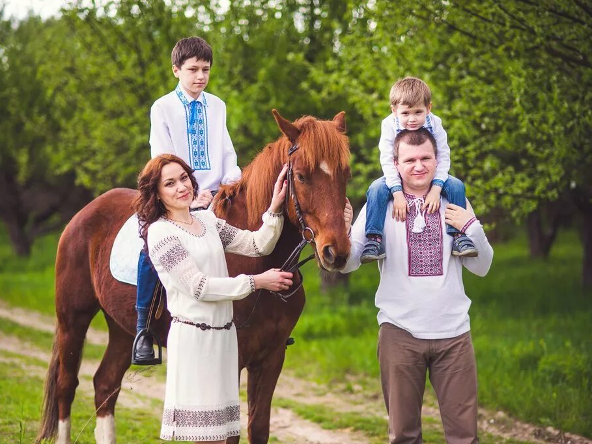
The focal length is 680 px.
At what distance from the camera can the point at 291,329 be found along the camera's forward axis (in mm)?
4109

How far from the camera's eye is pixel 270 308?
3993 millimetres

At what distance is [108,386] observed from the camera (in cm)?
530

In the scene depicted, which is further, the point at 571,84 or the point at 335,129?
the point at 571,84

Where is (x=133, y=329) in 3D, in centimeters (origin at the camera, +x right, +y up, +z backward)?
(-111, -74, -465)

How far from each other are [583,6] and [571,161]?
103 inches

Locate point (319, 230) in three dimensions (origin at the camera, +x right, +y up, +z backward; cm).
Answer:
(12, -4, -339)

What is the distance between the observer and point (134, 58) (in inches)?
557

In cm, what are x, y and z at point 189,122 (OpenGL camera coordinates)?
(-71, 66, -450)

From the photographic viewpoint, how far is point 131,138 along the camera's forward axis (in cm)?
1485

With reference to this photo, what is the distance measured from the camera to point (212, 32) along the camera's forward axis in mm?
12200

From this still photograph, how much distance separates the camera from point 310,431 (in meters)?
6.14

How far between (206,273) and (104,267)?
5.91ft

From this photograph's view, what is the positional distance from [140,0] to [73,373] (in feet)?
34.5

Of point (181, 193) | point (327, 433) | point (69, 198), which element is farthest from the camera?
point (69, 198)

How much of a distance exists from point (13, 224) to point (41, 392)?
52.0ft

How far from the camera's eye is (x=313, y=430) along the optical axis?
6182 mm

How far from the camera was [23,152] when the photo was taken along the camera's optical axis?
63.7 feet

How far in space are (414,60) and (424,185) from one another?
580 cm

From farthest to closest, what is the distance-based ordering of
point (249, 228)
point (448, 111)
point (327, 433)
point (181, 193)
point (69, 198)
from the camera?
point (69, 198), point (448, 111), point (327, 433), point (249, 228), point (181, 193)

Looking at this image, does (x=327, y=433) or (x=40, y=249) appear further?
(x=40, y=249)

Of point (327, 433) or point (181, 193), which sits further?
point (327, 433)

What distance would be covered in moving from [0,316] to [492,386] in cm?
889
